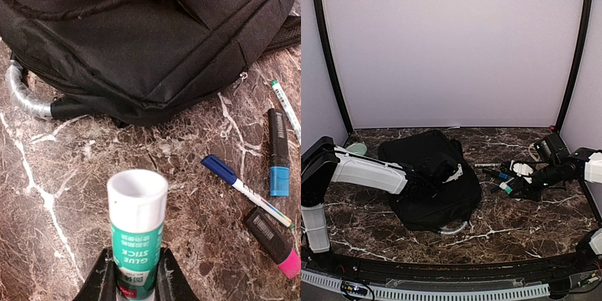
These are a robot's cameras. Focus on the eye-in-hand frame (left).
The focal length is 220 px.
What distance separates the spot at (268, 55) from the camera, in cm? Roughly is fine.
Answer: Roughly 27cm from the viewpoint.
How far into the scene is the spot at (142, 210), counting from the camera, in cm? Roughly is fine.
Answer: I'd say 6cm.
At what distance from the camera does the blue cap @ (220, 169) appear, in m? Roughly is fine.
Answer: Roughly 0.21m from the viewpoint.
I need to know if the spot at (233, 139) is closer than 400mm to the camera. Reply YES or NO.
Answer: YES
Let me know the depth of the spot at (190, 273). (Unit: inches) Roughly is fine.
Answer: Depth: 8in.
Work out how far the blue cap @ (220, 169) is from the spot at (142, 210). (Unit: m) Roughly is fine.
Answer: About 0.17m.
